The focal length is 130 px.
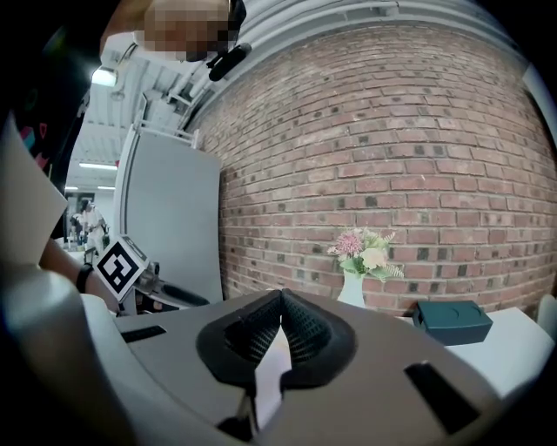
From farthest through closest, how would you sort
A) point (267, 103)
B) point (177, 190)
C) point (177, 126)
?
point (177, 126)
point (267, 103)
point (177, 190)

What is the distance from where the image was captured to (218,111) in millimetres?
1022

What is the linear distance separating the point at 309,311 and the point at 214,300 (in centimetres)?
93.9

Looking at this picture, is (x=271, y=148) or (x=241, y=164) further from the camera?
(x=241, y=164)

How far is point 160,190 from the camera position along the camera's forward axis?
50.3 cm

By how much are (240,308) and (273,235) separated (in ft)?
1.863

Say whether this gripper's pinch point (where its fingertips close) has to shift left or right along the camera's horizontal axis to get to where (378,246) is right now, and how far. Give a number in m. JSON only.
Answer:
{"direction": "right", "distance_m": 0.236}

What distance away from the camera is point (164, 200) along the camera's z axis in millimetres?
526

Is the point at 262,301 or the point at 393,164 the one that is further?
the point at 393,164

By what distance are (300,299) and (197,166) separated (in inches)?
33.68

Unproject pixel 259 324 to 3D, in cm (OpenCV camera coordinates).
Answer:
(-1.4, 6.7, 7.5)

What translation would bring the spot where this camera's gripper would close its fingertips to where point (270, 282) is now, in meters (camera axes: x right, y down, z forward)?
(-0.048, 0.254, 0.547)

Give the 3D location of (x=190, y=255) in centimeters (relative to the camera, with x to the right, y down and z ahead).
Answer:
(-50.7, 17.7, 64.2)

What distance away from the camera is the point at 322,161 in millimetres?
503

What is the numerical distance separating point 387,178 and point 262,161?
0.594m

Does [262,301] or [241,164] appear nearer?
[262,301]

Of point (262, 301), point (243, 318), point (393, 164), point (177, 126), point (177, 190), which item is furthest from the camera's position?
point (177, 126)

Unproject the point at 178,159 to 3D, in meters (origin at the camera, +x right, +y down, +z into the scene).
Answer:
(-0.550, -0.347, 0.566)

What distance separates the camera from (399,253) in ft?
1.167

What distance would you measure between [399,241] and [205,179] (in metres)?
0.989

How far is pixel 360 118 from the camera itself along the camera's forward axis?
1.326 feet

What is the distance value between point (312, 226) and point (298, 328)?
472 millimetres

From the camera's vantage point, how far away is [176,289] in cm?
21.1

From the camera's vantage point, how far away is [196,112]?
1378 mm

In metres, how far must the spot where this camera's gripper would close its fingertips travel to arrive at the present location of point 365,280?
0.469

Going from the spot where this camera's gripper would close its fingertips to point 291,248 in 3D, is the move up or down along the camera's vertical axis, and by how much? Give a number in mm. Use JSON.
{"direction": "down", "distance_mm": 59}

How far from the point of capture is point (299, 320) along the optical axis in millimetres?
78
